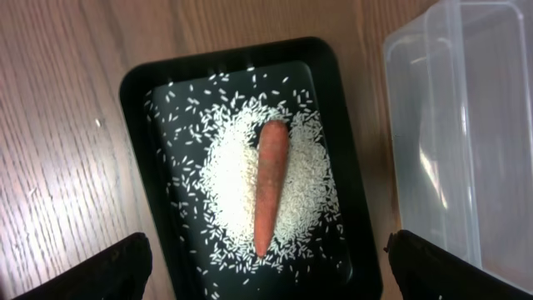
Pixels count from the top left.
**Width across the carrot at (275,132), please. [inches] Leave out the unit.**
0.9

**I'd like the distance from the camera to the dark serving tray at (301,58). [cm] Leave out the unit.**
27.4

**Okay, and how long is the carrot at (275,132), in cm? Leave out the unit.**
12.3

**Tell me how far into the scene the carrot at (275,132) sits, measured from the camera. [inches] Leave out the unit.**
9.8

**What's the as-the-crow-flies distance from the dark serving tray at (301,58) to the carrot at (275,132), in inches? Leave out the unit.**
3.4

